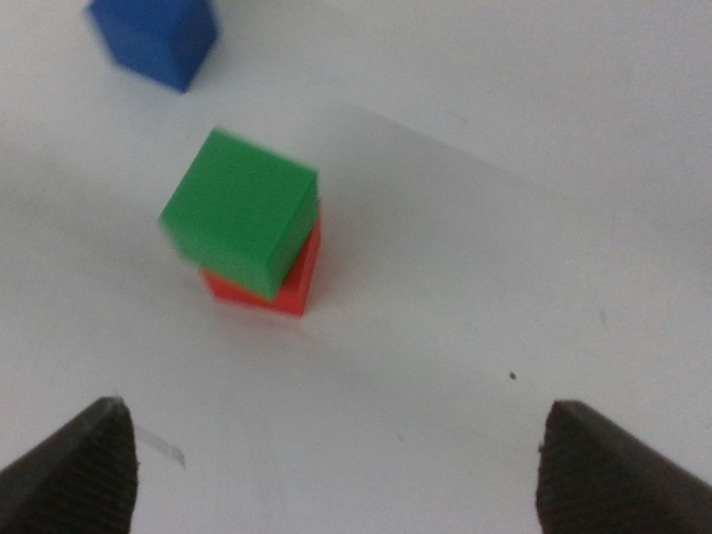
> Estimate the straight-line distance from the gripper tips to the green cube. I need it in centimetres.
about 18.4 cm
